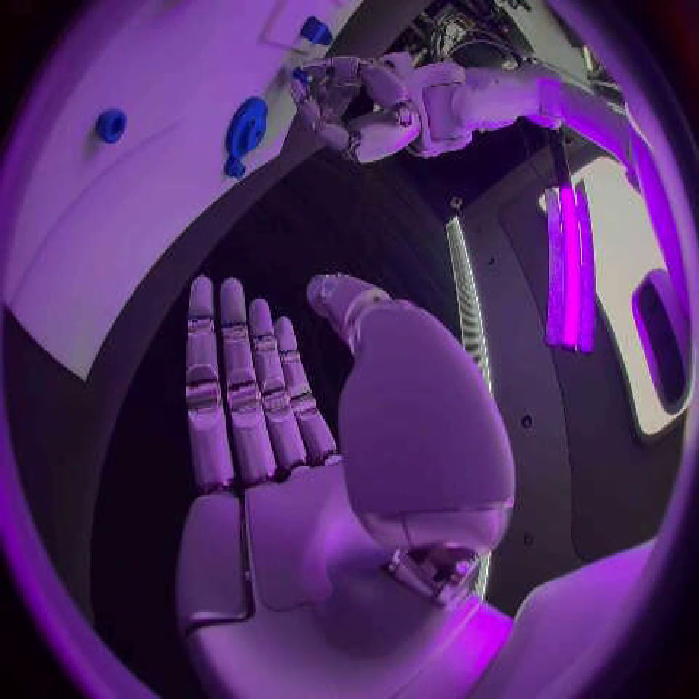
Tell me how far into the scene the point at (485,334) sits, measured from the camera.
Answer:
The point at (485,334) has a depth from the camera of 66 inches.
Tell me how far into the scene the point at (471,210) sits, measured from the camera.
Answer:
The point at (471,210) has a depth from the camera of 92 inches.
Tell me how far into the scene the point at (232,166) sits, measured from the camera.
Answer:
The point at (232,166) has a depth from the camera of 7 inches.
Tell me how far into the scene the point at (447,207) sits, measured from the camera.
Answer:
The point at (447,207) has a depth from the camera of 101 inches.
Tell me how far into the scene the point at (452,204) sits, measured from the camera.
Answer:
The point at (452,204) has a depth from the camera of 99 inches.
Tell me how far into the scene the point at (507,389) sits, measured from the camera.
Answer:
The point at (507,389) has a depth from the camera of 52 inches.
